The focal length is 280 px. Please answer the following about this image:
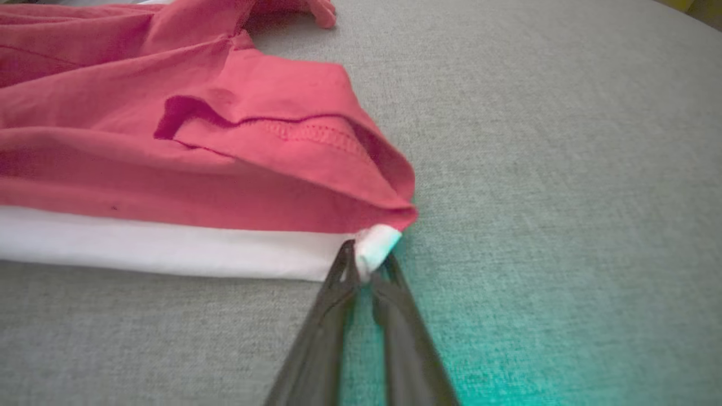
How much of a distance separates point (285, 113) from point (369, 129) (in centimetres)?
2.8

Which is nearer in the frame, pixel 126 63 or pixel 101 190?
pixel 101 190

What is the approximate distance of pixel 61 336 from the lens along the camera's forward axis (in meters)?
0.090

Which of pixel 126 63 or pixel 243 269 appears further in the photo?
pixel 126 63

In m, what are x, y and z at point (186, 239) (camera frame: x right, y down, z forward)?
(-0.064, 0.005, 0.101)

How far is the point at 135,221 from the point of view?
10.3 centimetres

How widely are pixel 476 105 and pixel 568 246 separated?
81 mm

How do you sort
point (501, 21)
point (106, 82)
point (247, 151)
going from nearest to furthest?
1. point (247, 151)
2. point (106, 82)
3. point (501, 21)

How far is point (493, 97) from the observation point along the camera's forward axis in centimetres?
14.3

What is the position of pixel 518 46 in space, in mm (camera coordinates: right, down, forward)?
(99, -114, 173)

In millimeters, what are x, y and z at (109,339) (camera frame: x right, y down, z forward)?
(-85, 38, 90)

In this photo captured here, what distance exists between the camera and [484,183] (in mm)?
115

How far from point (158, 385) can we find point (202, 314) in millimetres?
24

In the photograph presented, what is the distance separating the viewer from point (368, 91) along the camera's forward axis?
148 mm

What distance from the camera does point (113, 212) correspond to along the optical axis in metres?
0.101

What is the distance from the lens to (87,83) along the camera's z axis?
12.6cm

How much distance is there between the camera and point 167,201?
101 millimetres

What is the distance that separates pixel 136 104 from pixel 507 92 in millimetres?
190

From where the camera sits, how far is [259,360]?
0.086 m

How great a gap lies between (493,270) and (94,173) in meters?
0.149

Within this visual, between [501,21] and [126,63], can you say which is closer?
[126,63]

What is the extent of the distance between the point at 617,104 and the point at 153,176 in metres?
0.218

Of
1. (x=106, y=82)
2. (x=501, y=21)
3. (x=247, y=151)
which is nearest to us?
(x=247, y=151)
